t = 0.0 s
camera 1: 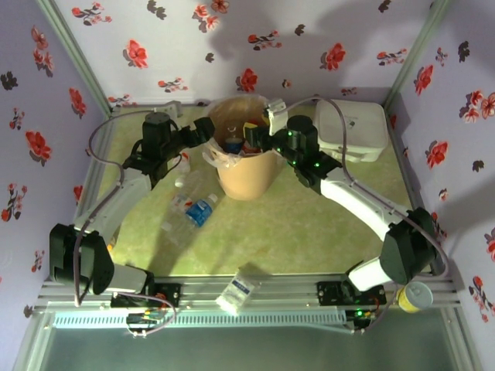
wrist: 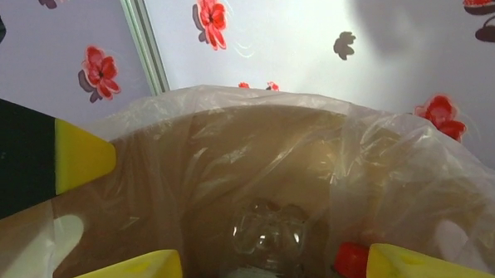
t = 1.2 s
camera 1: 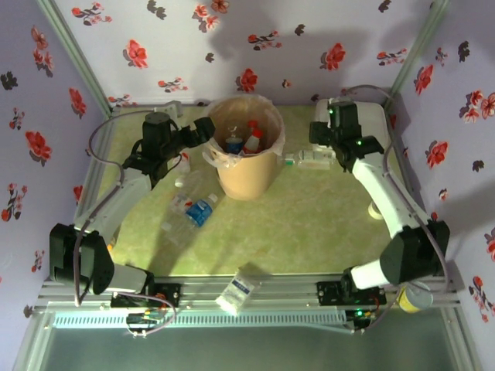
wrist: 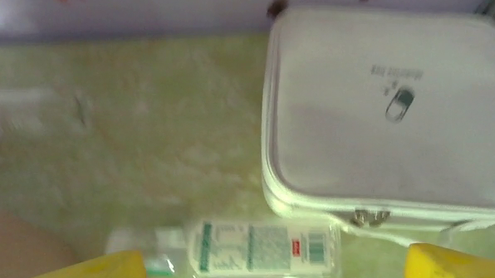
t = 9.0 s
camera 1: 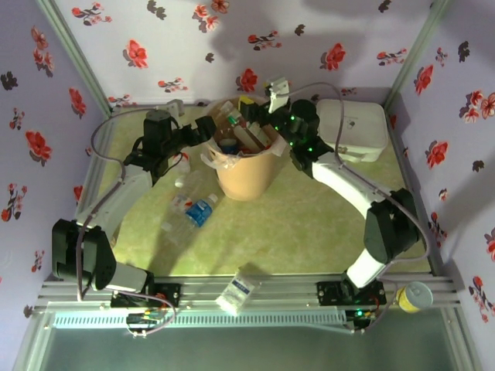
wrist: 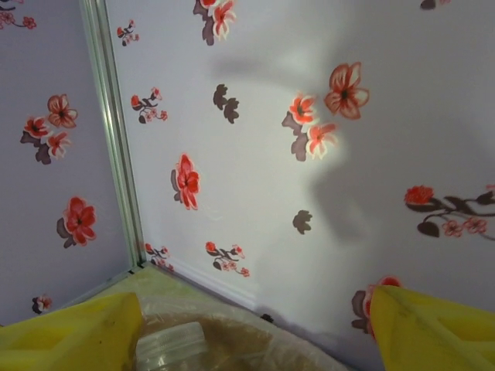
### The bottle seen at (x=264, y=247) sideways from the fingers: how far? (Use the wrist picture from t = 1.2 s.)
0.2 in to the left.

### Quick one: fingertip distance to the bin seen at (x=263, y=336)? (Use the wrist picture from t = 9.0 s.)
Approx. 4.2 in.

